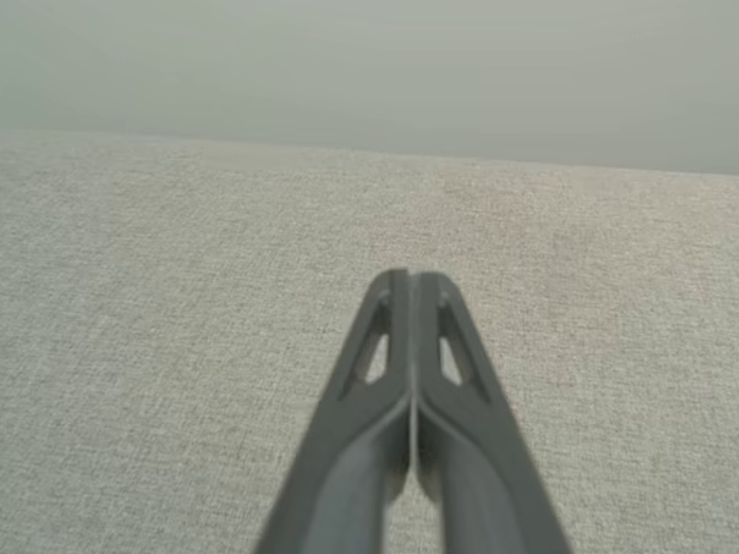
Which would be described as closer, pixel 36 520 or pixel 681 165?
pixel 36 520

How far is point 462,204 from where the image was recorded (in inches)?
15.68

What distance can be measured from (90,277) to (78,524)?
0.442 ft

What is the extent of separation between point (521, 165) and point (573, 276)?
0.13m

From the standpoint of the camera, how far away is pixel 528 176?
43.8 centimetres

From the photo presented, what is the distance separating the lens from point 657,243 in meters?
0.36

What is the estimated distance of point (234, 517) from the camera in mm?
243

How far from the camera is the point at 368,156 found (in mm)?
457

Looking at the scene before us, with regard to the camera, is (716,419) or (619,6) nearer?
(716,419)

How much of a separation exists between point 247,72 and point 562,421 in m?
0.53

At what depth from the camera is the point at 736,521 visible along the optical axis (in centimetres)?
23.8

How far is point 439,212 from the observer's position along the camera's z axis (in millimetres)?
392

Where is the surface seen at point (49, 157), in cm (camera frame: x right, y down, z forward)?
(-20.7, -7.8, 45.8)

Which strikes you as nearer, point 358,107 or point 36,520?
point 36,520

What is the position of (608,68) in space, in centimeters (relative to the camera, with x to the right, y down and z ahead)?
(21.2, -18.5, 61.1)

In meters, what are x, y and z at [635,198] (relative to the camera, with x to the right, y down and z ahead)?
(0.156, -0.046, 0.409)

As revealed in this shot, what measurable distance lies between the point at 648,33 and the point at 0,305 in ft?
1.74

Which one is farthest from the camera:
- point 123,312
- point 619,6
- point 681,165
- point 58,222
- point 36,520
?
point 681,165

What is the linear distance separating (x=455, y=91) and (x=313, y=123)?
150 millimetres

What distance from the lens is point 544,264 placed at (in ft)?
1.14

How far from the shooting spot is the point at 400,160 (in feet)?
1.49

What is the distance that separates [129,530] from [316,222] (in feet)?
0.61

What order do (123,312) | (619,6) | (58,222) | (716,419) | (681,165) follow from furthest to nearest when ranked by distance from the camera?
1. (681,165)
2. (619,6)
3. (58,222)
4. (123,312)
5. (716,419)
